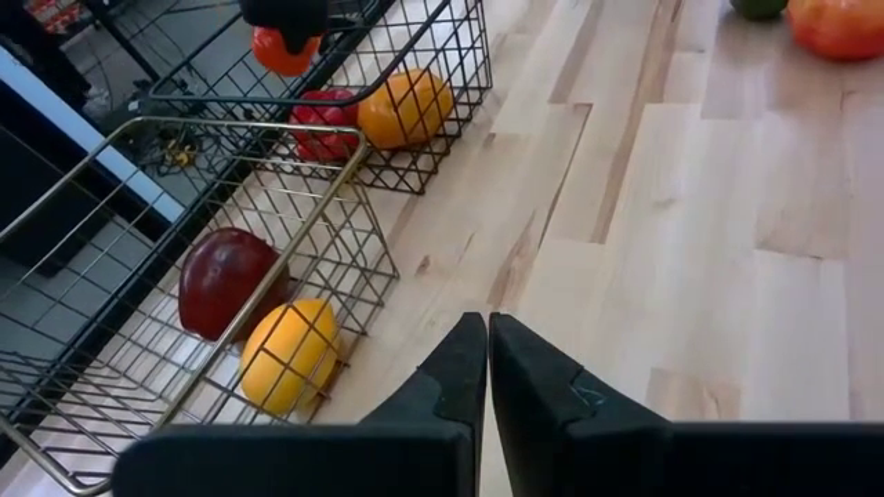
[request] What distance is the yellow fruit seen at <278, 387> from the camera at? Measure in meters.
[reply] Looks like 0.269 m.
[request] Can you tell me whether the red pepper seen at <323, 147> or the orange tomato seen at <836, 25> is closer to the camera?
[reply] The orange tomato is nearer the lens.
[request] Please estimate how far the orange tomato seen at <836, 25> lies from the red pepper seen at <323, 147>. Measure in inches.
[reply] Roughly 16.5 in in a straight line.
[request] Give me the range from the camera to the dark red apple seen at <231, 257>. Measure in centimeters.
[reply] Estimated at 32.5 cm.
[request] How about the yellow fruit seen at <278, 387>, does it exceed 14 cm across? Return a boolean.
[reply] False
